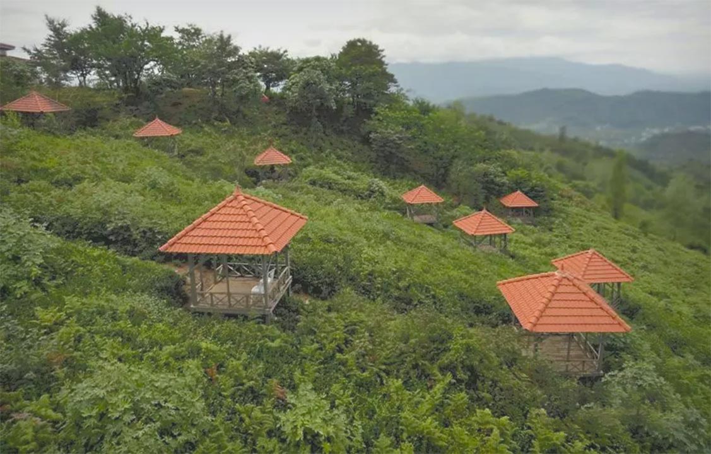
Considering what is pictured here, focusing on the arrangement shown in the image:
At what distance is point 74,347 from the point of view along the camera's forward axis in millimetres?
8133

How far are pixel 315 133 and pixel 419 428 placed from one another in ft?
94.5

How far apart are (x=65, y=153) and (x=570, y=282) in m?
19.3

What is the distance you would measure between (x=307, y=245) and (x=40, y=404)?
8.59 meters

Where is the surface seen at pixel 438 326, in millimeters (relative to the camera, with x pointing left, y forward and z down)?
(-1985, 10359, 2368)

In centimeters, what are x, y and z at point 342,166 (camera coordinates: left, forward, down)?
(89, 3073, -426)

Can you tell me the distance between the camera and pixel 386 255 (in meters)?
15.2

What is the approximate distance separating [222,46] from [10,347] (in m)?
29.8

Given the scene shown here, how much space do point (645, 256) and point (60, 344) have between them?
30.2m

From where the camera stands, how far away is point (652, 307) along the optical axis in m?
17.9

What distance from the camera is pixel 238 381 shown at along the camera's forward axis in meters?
8.12

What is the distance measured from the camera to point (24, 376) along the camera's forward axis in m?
7.24

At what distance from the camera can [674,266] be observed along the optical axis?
87.9 ft

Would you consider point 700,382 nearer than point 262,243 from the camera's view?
No

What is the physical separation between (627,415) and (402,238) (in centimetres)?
1066

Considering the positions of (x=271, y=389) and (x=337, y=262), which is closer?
(x=271, y=389)

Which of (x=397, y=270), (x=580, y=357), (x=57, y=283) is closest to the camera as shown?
(x=57, y=283)

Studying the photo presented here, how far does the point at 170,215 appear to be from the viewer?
14.1 metres

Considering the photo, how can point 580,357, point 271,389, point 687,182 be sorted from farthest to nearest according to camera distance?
point 687,182 > point 580,357 > point 271,389

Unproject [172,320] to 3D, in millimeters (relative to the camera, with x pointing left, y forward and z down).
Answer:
(4054, 9633, 2076)

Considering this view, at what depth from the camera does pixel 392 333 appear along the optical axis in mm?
10141

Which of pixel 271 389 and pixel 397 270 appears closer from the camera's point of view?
pixel 271 389

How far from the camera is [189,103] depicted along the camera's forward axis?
110 ft
